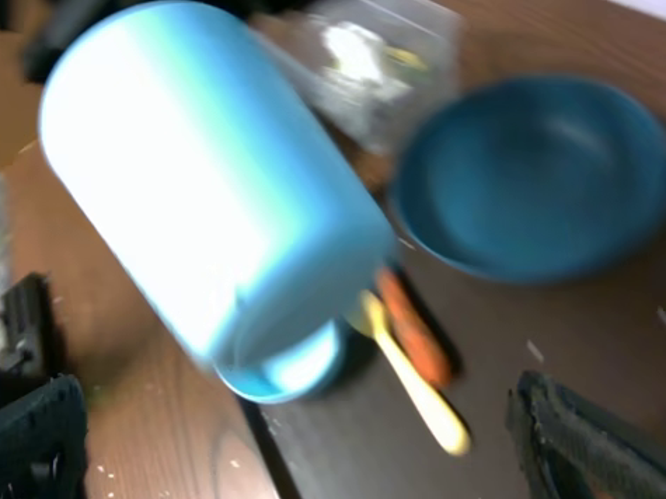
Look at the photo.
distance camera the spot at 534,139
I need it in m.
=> 0.434
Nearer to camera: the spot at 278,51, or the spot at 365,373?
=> spot at 365,373
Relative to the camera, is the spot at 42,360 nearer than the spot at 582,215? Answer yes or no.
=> No
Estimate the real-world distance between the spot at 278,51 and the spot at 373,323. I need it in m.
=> 0.315
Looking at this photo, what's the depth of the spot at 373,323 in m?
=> 0.406
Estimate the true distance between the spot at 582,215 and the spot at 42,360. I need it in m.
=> 0.583
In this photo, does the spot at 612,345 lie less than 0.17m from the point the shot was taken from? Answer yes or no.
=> No
